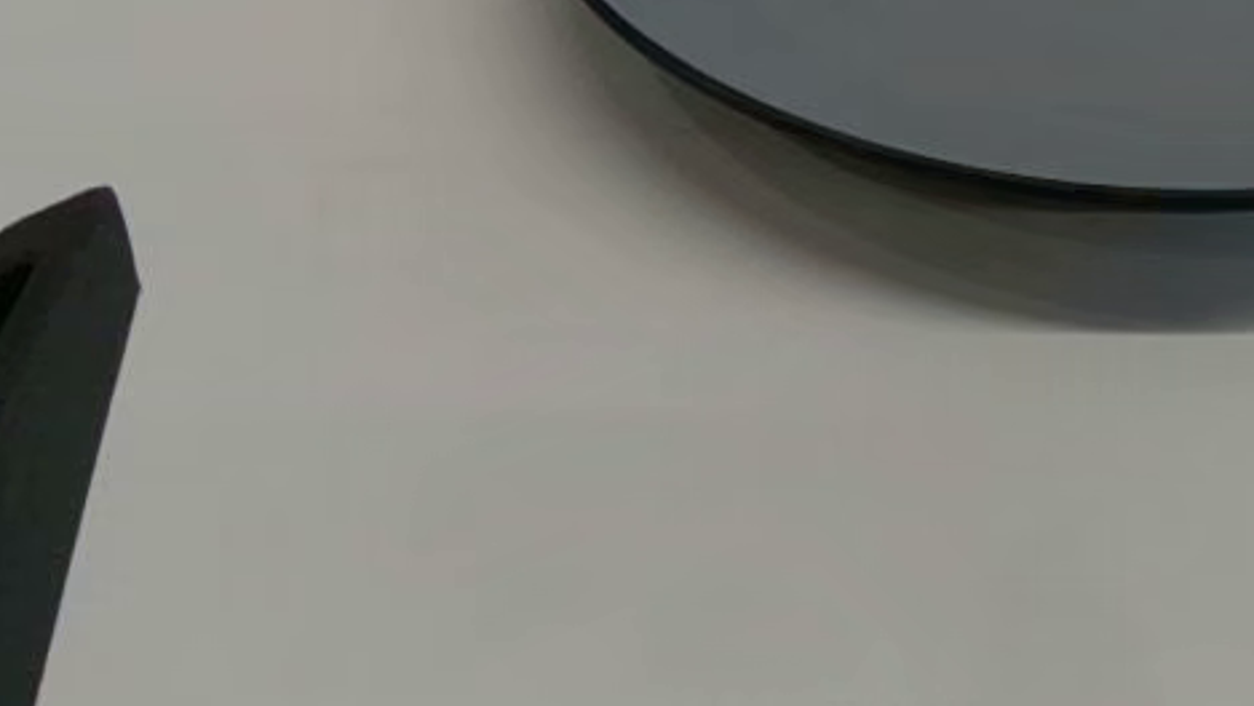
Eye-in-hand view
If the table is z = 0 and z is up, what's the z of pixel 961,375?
About 0 millimetres
